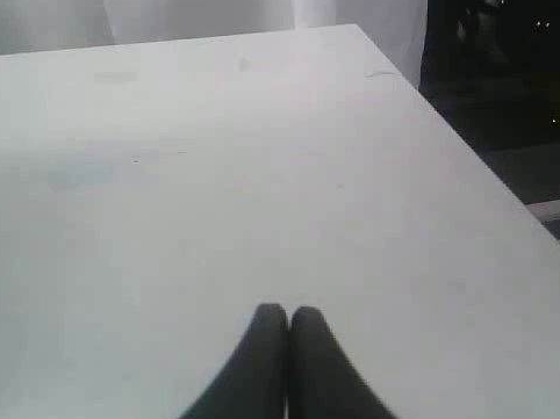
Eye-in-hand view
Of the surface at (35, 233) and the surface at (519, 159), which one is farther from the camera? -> The surface at (519, 159).
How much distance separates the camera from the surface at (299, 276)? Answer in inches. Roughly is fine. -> About 14 inches.
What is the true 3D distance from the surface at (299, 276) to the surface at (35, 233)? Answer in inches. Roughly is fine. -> About 8 inches.
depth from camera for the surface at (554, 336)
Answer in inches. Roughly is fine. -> About 13 inches.
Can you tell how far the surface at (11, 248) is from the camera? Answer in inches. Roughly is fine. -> About 16 inches.
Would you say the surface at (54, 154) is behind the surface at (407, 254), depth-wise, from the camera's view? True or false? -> True.
